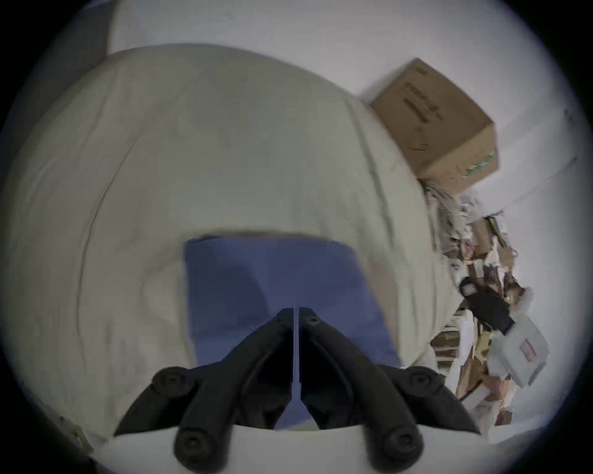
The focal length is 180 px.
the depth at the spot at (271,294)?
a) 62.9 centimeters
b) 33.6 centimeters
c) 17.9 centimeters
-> c
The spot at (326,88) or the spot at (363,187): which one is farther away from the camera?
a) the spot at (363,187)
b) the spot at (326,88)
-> b
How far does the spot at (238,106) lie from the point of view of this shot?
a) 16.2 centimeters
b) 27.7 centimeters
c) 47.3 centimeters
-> b
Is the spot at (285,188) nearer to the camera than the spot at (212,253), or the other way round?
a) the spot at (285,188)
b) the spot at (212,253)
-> b
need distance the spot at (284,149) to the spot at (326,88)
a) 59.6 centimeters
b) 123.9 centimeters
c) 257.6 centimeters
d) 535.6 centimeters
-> a
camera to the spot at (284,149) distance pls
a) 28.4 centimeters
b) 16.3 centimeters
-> a
